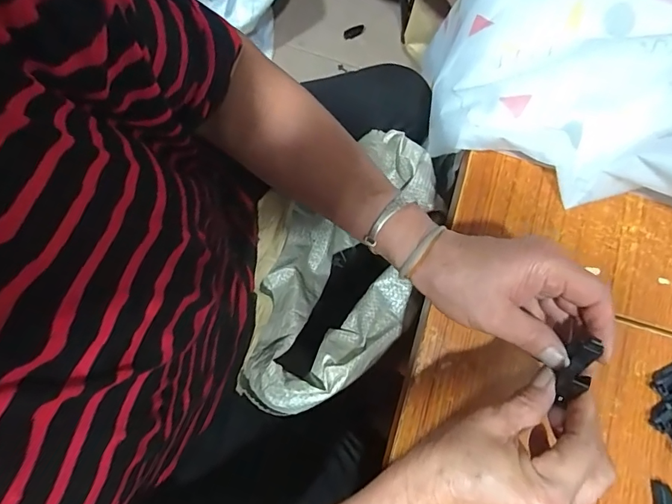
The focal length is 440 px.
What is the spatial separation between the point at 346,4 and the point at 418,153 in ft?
2.328

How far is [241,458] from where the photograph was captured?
468 millimetres

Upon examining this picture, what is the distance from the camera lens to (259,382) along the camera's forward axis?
449 mm

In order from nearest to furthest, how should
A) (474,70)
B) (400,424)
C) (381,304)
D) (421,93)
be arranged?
1. (400,424)
2. (474,70)
3. (381,304)
4. (421,93)

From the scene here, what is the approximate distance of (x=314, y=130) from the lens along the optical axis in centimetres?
33.0

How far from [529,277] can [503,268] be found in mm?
17

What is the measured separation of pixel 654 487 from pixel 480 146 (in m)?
0.331

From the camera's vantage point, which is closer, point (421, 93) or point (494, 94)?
point (494, 94)

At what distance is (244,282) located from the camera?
18.17 inches

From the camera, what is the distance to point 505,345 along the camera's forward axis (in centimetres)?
38.1

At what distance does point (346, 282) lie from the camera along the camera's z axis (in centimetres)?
83.4

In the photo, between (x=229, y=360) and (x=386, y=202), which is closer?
(x=386, y=202)

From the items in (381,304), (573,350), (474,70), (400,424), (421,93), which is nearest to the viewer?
(573,350)

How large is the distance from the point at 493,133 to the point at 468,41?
0.126 m

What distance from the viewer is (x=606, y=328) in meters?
0.264

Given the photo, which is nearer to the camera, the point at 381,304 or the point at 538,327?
the point at 538,327

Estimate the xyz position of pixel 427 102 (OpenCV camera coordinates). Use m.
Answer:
(0.120, -0.195, 0.564)

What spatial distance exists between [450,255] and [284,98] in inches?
6.64

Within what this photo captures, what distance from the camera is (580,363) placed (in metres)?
0.277

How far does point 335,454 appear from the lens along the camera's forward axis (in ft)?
1.576

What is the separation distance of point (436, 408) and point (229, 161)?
0.328 m

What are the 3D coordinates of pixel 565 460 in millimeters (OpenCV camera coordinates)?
(129, 117, 238)

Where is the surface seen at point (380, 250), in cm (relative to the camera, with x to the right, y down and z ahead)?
(3.2, -0.1, 31.1)
